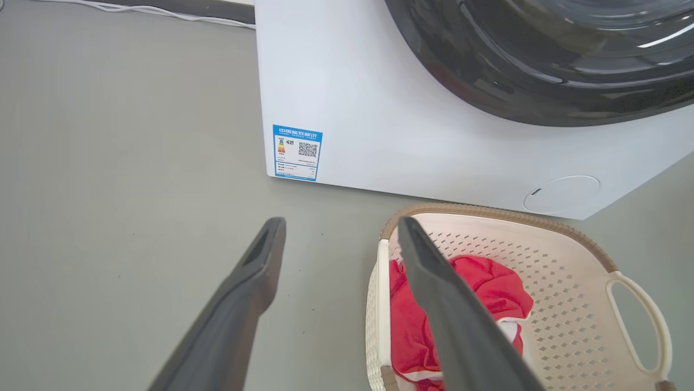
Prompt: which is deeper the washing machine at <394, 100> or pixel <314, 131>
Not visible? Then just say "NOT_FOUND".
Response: pixel <314, 131>

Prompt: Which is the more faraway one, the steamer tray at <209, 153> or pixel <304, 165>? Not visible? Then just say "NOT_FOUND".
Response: NOT_FOUND

